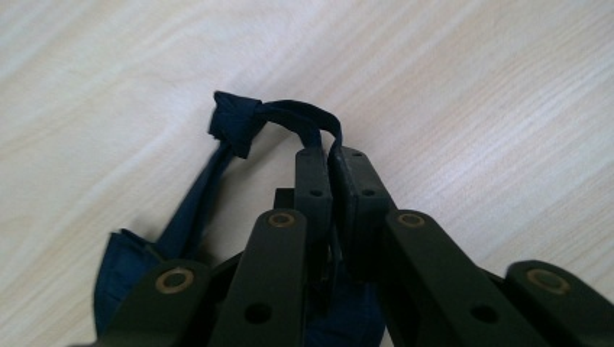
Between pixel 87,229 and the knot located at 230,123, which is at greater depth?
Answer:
Pixel 87,229
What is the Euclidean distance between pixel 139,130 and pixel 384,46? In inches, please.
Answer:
Approx. 4.2 in
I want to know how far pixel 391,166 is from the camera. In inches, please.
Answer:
Approx. 5.1 in
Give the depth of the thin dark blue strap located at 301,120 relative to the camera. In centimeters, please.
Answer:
Approx. 10.5 cm
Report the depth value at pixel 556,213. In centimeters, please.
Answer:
Approx. 12.7 cm
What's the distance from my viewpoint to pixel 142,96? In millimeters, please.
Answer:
Approx. 131 mm
